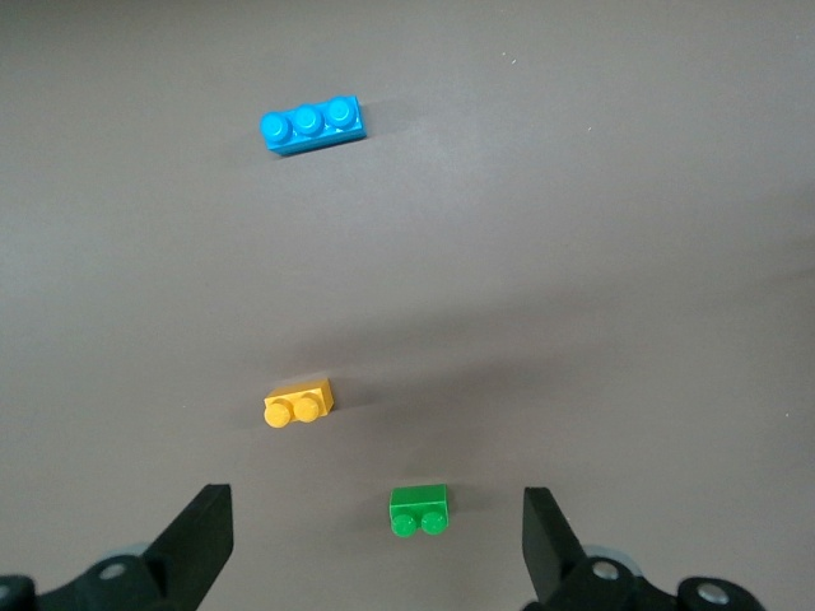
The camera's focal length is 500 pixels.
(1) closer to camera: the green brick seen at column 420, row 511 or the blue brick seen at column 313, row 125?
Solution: The blue brick
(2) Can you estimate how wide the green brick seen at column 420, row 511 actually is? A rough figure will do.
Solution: 6 cm
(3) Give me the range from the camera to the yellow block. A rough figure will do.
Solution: 50 cm
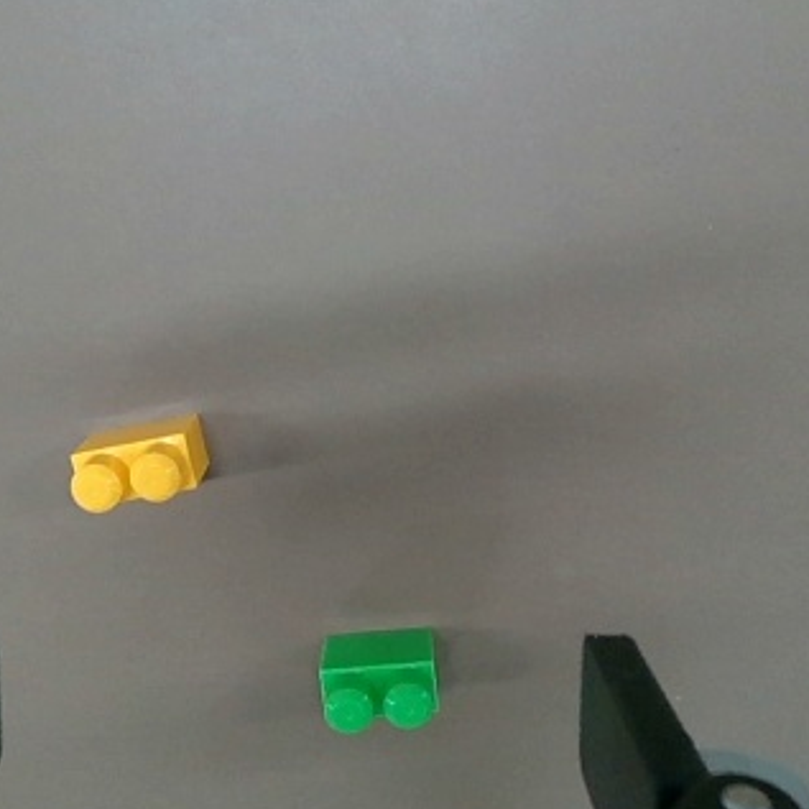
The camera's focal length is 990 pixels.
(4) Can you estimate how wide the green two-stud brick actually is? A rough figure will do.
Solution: 6 cm
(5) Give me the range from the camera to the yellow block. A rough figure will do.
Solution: 50 cm
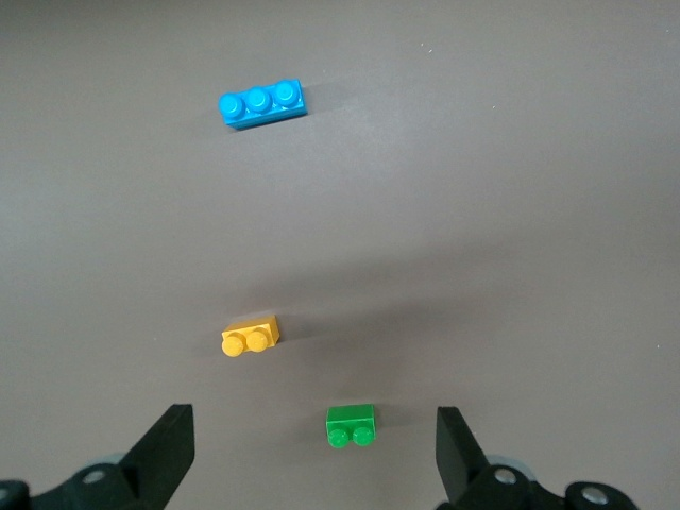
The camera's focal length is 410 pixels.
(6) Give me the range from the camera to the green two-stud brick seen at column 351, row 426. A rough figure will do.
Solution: 53 cm
